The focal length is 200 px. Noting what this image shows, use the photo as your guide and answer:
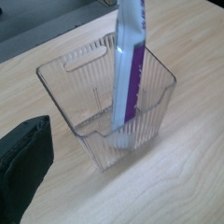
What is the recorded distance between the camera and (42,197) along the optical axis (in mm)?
245

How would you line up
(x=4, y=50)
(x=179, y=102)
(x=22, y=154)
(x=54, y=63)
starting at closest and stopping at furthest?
(x=22, y=154)
(x=54, y=63)
(x=179, y=102)
(x=4, y=50)

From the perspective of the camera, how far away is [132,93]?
19.2 centimetres

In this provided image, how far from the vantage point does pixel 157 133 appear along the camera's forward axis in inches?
10.81

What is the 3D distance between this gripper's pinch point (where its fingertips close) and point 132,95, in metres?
0.083

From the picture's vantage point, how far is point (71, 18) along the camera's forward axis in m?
1.554

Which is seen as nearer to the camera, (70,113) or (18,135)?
(18,135)

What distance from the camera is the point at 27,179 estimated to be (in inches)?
2.86

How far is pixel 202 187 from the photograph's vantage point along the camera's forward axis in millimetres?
234

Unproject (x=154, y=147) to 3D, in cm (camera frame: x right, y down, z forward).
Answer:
(5.6, 4.8, 26.6)

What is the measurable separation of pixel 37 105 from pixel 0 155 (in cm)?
27.4

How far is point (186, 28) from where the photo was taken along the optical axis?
0.401 meters

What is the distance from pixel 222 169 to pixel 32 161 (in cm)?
24.2

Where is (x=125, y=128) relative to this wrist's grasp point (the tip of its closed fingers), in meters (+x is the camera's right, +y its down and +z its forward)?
(-0.001, 0.008, 0.086)

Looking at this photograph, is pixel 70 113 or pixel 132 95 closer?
pixel 132 95

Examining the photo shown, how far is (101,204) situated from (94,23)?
0.356 metres

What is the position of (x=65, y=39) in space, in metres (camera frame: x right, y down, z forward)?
(-0.092, -0.145, 0.409)

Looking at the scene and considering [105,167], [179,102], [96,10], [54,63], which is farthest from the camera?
[96,10]

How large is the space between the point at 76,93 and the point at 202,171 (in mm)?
182

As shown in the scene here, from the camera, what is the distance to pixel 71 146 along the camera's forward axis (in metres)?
0.278

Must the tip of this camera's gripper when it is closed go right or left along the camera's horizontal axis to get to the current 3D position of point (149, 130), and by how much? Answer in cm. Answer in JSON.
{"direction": "right", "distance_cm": 3.2}

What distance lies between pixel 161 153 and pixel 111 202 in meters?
0.087

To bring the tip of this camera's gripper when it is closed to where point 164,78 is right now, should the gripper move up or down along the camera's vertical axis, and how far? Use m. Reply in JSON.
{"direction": "up", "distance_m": 0.041}

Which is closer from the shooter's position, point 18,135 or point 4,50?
point 18,135

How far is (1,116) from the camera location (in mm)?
316

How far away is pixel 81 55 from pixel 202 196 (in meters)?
0.210

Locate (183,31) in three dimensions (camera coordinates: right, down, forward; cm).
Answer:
(14.2, -16.1, 39.7)
